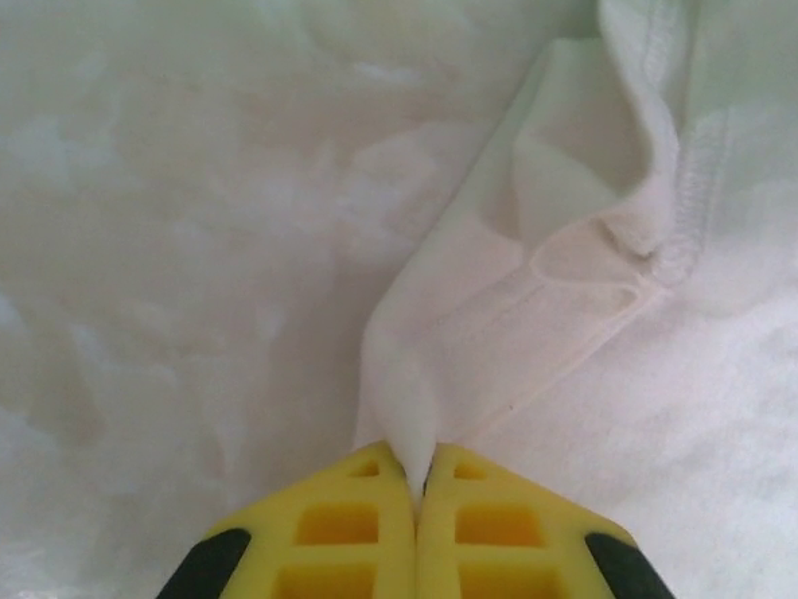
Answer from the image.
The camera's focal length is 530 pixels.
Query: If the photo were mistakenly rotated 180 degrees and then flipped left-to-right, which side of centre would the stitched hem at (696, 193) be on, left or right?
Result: right
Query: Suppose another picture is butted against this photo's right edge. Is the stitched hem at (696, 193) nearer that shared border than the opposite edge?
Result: yes
